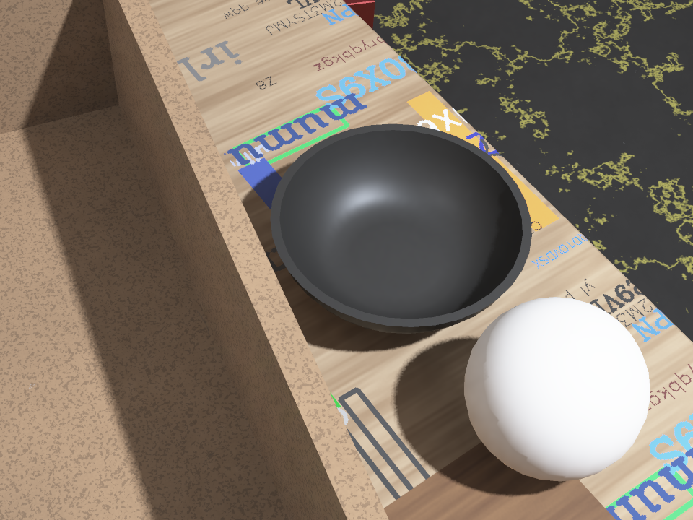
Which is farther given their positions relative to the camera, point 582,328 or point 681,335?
point 681,335

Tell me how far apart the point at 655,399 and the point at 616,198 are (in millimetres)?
1213

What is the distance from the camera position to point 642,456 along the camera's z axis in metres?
0.350

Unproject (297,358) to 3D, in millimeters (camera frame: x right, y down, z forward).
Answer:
(-12, 24, 277)

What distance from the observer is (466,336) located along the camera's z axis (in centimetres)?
37.4

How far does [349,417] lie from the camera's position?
1.160ft

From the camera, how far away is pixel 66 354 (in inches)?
14.14

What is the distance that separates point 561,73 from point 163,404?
142.2cm

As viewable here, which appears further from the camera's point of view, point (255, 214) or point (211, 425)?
point (255, 214)

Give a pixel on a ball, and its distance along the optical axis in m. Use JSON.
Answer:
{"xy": [556, 388], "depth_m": 0.306}

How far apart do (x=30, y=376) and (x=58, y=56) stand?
4.55 inches

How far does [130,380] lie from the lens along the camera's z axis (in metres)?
0.355

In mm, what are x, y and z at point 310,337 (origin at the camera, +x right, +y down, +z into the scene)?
(-12, 25, 371)

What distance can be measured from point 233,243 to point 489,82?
4.628 feet

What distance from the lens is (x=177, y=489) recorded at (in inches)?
13.11

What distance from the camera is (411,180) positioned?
40.1 cm

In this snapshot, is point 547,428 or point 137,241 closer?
point 547,428

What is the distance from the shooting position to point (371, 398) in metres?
0.358
